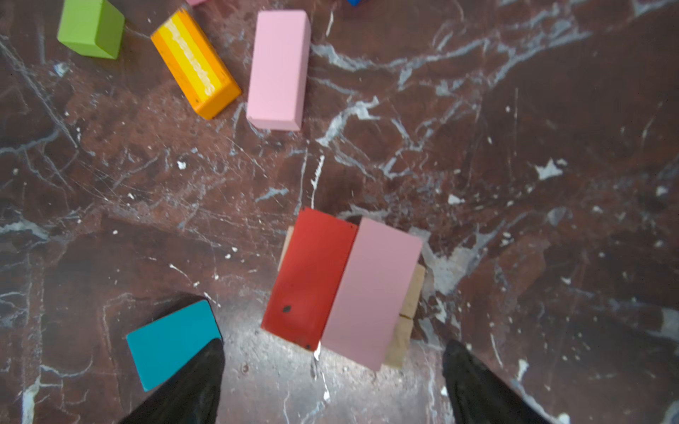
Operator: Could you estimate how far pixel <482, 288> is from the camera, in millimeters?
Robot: 131
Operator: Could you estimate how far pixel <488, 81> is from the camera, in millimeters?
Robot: 135
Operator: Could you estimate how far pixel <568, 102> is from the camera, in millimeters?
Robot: 129
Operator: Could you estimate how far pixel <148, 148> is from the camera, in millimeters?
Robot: 164
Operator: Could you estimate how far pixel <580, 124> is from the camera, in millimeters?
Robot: 128
